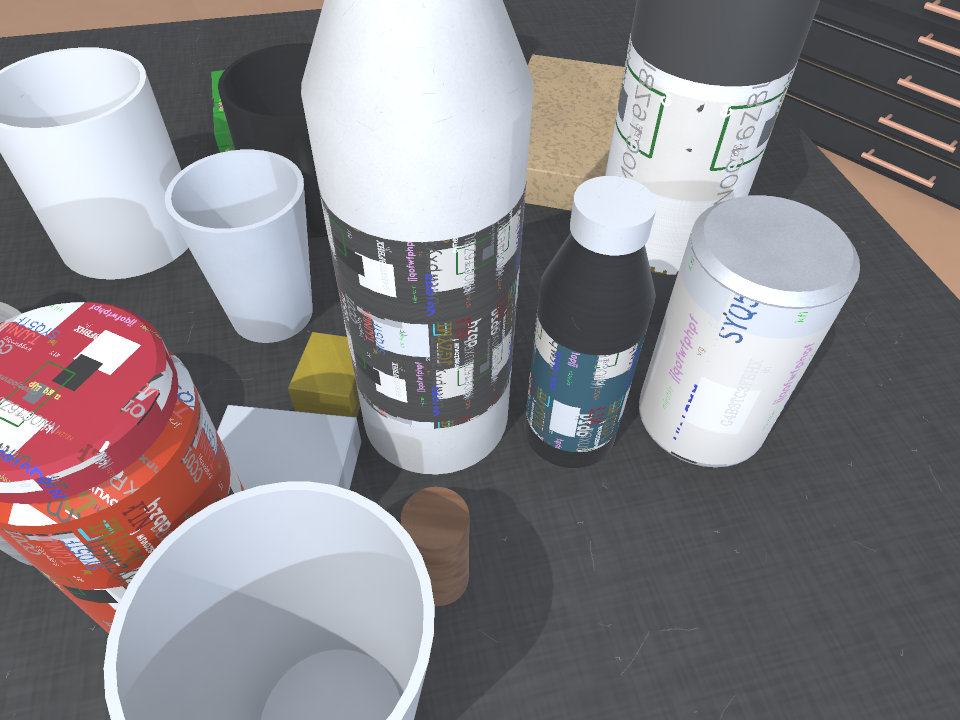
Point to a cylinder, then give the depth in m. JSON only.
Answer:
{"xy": [440, 539], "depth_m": 0.271}

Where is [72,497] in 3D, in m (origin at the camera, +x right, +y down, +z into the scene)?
(-0.108, 0.037, 0.190)

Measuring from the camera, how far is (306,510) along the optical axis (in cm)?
22.8

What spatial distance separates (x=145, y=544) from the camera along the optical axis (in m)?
0.21

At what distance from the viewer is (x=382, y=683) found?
0.29 meters

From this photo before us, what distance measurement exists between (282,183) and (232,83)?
107 millimetres

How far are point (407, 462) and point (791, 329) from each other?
0.600 feet

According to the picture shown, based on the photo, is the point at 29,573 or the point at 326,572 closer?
the point at 326,572

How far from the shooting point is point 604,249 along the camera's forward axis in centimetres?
25.9

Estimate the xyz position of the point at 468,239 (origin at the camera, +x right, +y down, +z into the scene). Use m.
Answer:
(-0.004, -0.041, 0.243)

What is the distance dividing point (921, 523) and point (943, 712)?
0.09m

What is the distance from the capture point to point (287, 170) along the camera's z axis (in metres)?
0.37

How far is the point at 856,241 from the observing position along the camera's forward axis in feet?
1.55

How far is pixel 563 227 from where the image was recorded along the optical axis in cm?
47.6

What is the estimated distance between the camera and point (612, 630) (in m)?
0.31

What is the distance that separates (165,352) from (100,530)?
0.170ft

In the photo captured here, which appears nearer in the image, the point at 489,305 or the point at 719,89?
the point at 489,305

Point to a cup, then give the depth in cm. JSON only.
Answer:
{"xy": [253, 255], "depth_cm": 34.8}
